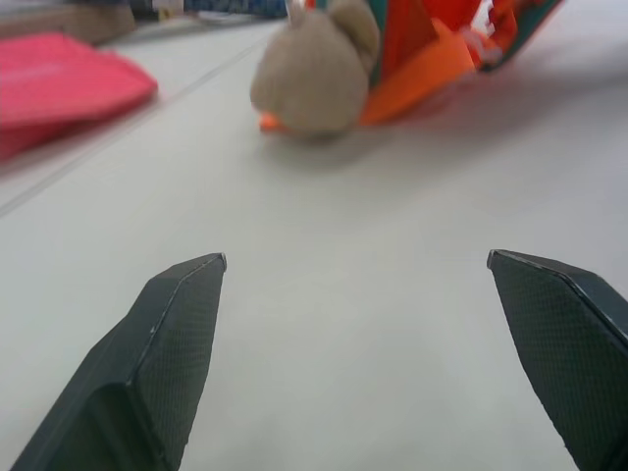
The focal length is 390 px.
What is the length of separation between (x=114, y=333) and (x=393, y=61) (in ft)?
0.792

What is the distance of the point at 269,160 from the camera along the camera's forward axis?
252mm

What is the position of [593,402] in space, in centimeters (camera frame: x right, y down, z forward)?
(4.7, 2.8, 6.5)

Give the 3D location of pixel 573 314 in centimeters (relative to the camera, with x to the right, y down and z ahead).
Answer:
(4.7, 1.4, 6.9)

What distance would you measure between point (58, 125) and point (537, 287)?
34.6 cm

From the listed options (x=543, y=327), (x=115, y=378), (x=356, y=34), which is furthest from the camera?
(x=356, y=34)

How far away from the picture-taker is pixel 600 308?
6.5cm

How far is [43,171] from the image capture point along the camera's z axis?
0.270 metres

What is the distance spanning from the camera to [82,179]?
0.847 ft

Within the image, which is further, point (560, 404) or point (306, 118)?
point (306, 118)

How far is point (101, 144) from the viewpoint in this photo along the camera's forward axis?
0.296 metres

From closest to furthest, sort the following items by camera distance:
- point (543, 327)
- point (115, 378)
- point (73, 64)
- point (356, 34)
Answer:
point (115, 378) → point (543, 327) → point (356, 34) → point (73, 64)

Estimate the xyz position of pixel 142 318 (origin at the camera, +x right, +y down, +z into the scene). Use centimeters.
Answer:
(-2.9, 1.4, 6.5)

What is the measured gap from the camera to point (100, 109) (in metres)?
0.310

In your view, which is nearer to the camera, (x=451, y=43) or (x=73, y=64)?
(x=451, y=43)

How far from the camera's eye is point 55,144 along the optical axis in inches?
11.84

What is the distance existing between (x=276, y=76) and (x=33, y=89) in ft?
0.776

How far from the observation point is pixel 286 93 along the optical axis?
22.8cm

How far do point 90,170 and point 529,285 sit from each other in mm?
278

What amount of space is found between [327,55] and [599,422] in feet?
0.697

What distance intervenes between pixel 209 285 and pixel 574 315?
74 mm

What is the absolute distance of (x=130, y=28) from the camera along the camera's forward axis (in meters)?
0.553

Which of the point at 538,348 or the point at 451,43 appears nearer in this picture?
the point at 538,348
